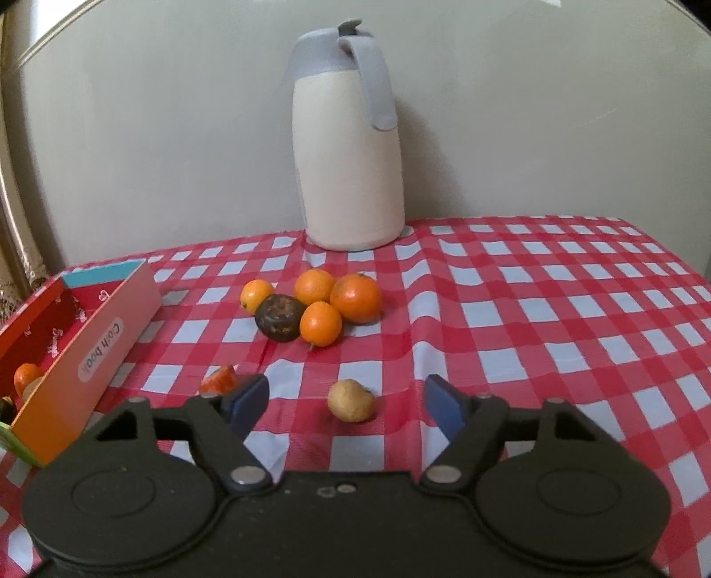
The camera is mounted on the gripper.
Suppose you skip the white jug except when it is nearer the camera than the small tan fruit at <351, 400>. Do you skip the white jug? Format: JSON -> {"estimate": "yes"}
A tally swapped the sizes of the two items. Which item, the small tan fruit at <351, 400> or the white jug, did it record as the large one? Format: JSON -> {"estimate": "the small tan fruit"}
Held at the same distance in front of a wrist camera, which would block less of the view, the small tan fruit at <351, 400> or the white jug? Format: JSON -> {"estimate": "the small tan fruit"}
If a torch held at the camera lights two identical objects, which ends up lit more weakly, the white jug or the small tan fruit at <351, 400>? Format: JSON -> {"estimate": "the white jug"}
